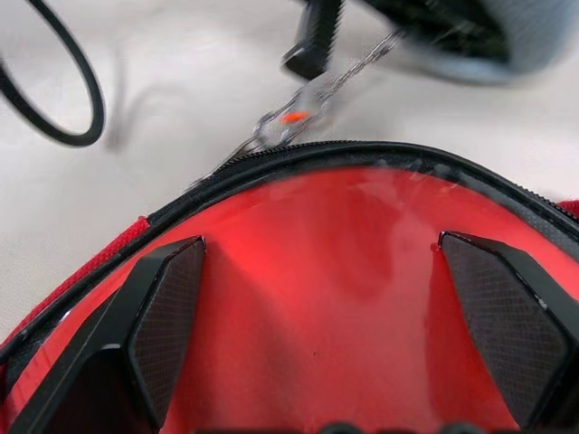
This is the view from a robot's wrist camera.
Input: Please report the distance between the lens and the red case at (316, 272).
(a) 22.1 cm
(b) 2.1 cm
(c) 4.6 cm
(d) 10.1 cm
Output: d
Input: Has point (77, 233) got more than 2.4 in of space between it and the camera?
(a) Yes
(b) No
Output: a
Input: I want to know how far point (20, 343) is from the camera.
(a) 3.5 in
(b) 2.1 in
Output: a
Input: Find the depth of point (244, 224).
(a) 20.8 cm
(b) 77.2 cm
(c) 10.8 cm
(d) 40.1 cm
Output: c
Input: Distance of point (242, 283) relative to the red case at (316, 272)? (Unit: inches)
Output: 0.8 in
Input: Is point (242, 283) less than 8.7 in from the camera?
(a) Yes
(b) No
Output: a
